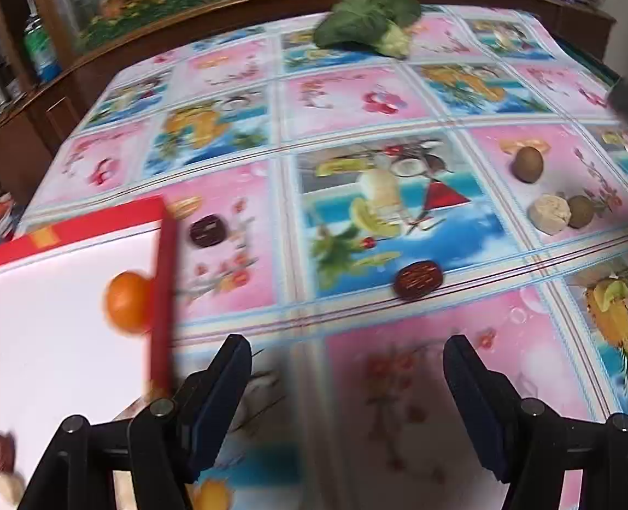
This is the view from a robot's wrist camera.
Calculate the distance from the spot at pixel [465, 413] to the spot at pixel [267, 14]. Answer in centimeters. 126.6 centimeters
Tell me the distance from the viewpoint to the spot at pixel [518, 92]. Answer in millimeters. 287 millimeters
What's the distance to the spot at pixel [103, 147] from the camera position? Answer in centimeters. 32.5 centimeters
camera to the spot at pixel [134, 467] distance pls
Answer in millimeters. 53 millimeters
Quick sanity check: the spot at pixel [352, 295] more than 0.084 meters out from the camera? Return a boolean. True
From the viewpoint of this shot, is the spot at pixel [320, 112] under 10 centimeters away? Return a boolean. False
